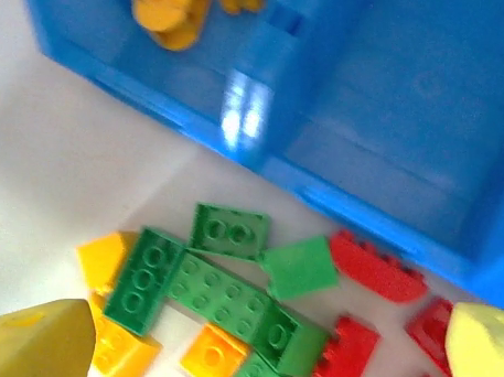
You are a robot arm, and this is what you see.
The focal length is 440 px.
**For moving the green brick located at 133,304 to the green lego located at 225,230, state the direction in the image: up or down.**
Up.

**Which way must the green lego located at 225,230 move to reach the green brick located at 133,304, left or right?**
Left.

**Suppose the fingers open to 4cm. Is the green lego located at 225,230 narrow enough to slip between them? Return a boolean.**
True

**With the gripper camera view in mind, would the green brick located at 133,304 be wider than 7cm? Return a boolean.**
False

